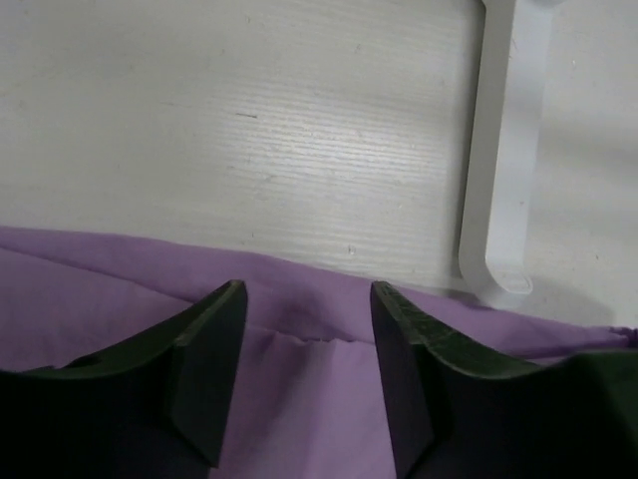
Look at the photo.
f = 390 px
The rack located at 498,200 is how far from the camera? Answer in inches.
I'd say 7.9 inches.
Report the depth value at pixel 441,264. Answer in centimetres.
The camera is 21.6 centimetres from pixel 441,264.
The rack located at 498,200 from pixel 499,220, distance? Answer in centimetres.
Straight line: 1.0 centimetres.
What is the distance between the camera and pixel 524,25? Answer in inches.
Close to 7.8 inches.
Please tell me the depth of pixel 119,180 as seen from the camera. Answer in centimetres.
Approximately 16.6 centimetres.
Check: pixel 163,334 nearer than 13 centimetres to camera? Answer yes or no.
Yes
